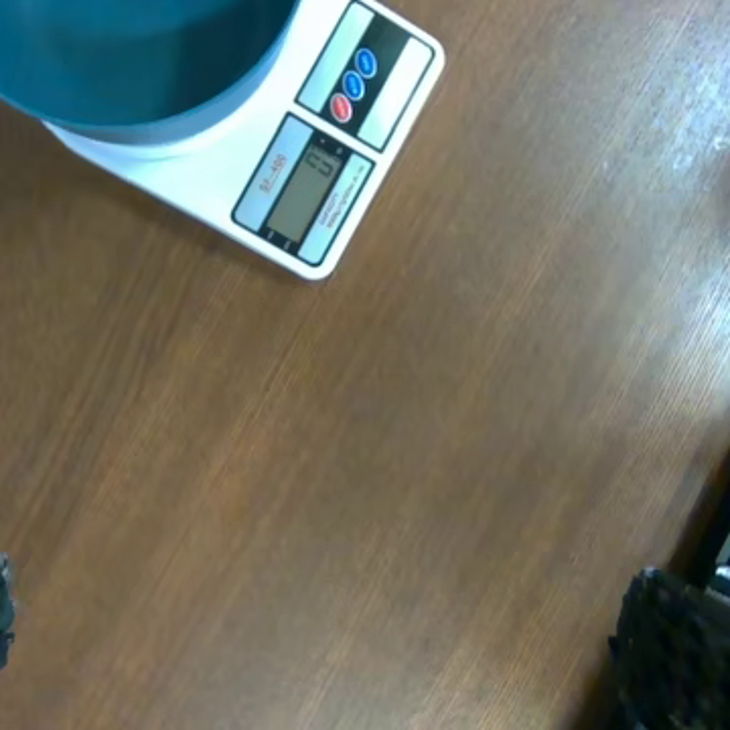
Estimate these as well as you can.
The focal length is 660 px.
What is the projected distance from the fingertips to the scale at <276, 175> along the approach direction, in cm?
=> ~29.6 cm
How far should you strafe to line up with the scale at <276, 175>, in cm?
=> left by 2.7 cm
